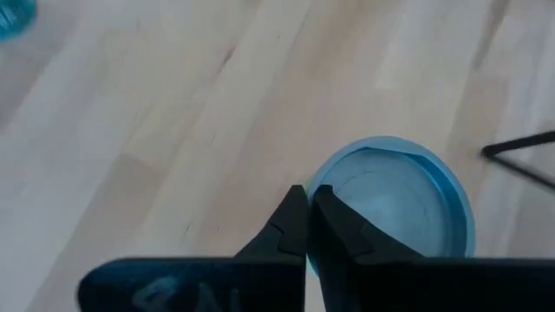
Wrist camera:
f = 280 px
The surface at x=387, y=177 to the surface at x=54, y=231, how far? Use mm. Best guess: 259 millimetres.
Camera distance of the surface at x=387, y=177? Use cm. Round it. About 12 centimetres.
